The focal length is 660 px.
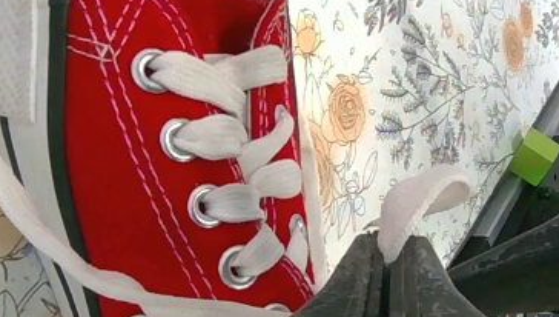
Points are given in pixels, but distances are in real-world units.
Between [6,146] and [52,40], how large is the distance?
0.03 m

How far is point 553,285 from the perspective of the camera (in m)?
0.16

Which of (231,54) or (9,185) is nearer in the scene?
(9,185)

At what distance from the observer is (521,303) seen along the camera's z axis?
0.537 feet

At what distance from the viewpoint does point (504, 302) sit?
0.16 m

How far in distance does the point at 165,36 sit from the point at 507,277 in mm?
96

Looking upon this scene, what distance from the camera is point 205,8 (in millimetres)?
173

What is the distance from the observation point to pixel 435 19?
0.36m

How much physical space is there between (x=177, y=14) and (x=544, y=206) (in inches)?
13.63

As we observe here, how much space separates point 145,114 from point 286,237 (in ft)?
0.15

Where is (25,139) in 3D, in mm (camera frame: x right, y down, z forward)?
(-55, -4, 160)

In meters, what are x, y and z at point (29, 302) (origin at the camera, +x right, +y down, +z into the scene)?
(-0.061, 0.036, 0.180)

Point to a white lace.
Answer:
(423, 199)

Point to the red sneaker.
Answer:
(154, 120)

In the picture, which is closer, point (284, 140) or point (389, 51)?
point (284, 140)

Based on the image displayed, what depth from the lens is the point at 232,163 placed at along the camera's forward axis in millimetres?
163

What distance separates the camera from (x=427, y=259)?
11.9 centimetres

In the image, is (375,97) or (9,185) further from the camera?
(375,97)

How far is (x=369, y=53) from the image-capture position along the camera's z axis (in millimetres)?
309
